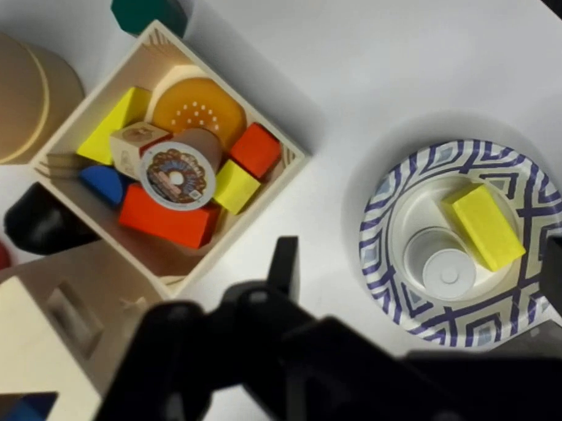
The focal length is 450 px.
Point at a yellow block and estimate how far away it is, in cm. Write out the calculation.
Location: (487, 228)
Edges: (459, 190), (506, 264)
Span in the image = √((506 − 459)² + (264 − 190)²) = 88 px
Actual span ≈ 6.2 cm
Distance from the camera = focal length × actual span ÷ span in the image = 450 × 6.2 ÷ 88 = 31.7 cm
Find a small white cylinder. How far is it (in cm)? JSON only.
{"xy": [449, 274], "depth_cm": 31.1}
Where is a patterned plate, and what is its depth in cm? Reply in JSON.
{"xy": [375, 249], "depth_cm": 32.0}
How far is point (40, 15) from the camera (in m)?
0.341
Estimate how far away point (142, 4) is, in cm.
29.9
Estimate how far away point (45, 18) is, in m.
0.341
